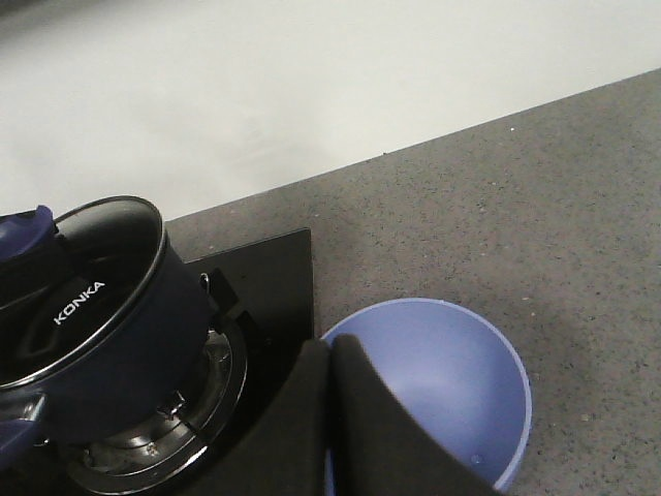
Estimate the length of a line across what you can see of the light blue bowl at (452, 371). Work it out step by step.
Actual size ≈ 13.2 cm
Opposite edges: (377, 304), (526, 440)
Size in the image = √((526 - 377)² + (440 - 304)²) = 202 px
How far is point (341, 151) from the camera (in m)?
0.628
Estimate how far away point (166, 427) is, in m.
0.409
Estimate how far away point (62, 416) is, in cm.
33.3
